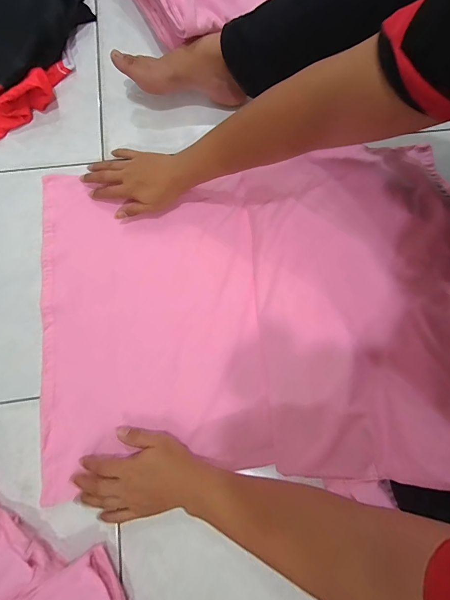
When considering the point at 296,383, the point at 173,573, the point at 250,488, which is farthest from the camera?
the point at 173,573

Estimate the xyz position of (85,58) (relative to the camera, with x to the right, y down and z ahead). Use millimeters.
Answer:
(-278, -489, 541)

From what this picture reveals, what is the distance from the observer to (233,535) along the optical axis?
0.419m

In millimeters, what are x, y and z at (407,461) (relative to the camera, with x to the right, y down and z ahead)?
(241, 200, 403)

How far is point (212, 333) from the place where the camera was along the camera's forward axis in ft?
1.754

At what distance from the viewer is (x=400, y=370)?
433 mm

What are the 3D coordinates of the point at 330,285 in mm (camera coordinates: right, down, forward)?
(178, -30, 472)

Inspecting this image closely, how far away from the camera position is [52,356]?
0.542 meters

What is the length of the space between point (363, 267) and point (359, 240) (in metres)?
0.046

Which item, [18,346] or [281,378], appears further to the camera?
[18,346]

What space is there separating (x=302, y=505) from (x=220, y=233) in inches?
15.29

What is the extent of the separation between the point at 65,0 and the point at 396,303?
85.9 cm

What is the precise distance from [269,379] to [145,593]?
0.354 metres

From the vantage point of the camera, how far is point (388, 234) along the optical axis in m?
0.455

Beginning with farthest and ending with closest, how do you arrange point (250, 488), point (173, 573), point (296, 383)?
point (173, 573) > point (296, 383) > point (250, 488)

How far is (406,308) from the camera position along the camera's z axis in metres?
0.448

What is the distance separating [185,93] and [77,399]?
561 mm

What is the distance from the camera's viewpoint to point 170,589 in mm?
544

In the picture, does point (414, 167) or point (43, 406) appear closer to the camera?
point (414, 167)

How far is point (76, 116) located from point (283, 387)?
62.7 cm

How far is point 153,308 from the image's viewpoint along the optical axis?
549mm

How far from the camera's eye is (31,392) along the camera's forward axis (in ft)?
1.801

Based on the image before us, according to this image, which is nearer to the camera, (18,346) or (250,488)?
(250,488)
